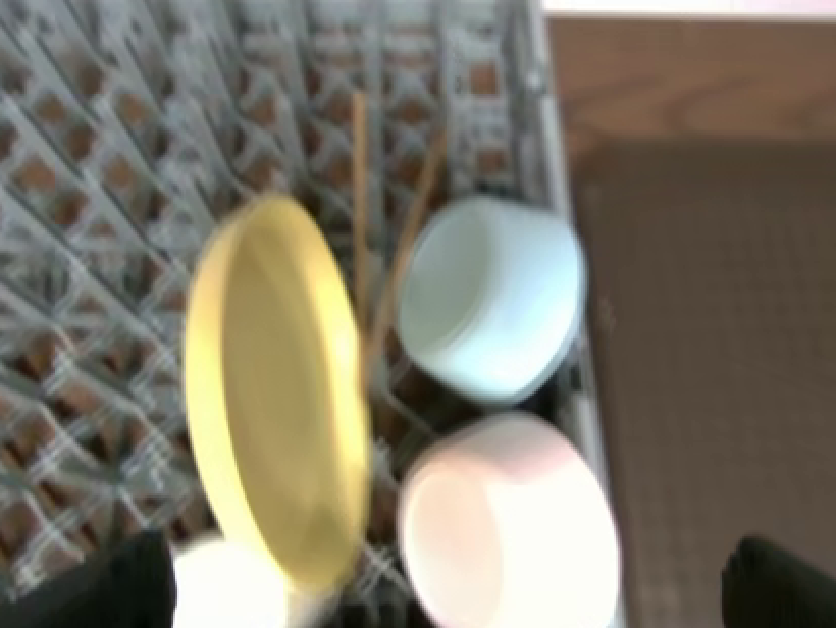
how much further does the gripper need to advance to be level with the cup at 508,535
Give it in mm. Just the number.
148
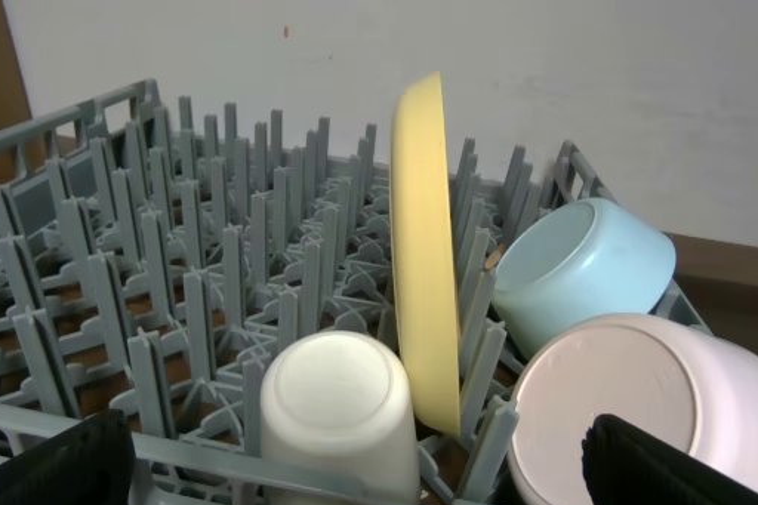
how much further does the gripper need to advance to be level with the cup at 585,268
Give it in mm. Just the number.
171
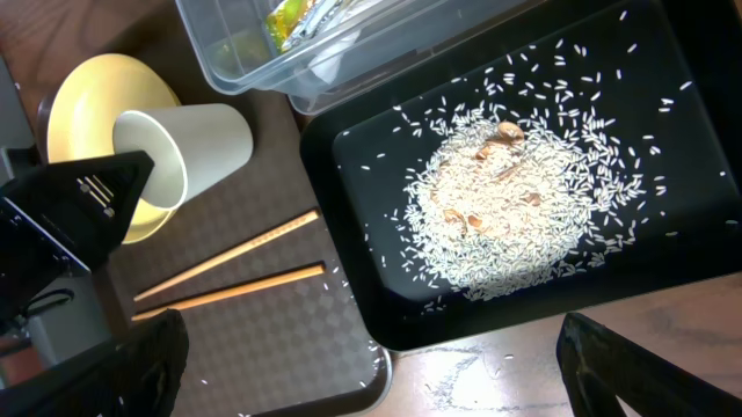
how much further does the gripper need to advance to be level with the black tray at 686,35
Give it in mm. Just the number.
187
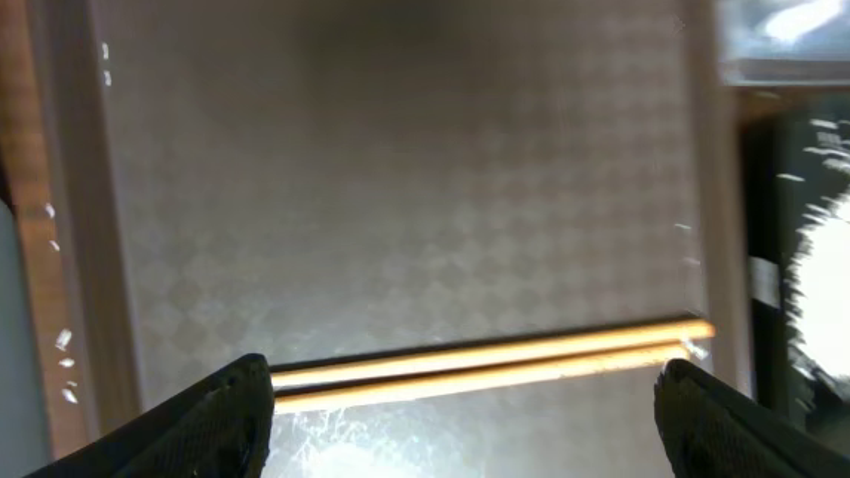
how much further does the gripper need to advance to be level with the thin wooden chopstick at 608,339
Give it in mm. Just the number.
122
